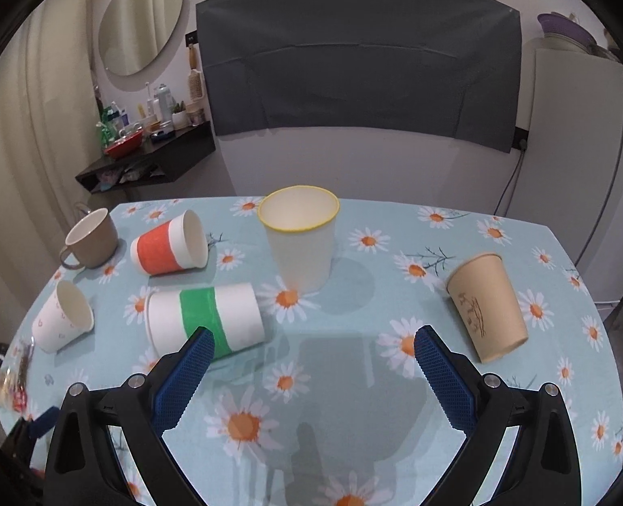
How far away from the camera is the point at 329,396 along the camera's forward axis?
173mm

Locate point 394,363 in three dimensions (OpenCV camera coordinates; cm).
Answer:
(7.2, 9.5, 19.0)

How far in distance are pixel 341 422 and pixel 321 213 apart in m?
0.187

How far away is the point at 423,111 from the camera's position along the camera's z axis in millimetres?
667

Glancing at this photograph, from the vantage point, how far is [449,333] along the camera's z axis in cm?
20.6

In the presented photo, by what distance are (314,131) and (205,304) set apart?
792 millimetres

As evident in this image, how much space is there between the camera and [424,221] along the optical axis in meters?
0.345

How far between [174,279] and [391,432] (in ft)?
0.951

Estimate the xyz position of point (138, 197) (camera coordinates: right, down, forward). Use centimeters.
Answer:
(-99.0, -32.5, 115.5)

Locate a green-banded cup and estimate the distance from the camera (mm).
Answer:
(206,319), 169 mm

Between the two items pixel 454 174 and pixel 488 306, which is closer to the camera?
pixel 488 306

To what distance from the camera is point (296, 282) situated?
247 millimetres

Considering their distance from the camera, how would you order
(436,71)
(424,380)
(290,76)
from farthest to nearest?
(290,76) > (436,71) > (424,380)

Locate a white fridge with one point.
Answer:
(574, 160)

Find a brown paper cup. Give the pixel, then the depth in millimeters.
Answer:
[487, 312], 166 millimeters

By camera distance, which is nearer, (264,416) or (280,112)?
(264,416)

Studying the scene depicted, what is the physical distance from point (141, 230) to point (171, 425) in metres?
0.425

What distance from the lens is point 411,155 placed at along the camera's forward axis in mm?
786

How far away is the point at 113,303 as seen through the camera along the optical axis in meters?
0.252

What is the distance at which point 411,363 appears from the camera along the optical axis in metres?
0.189
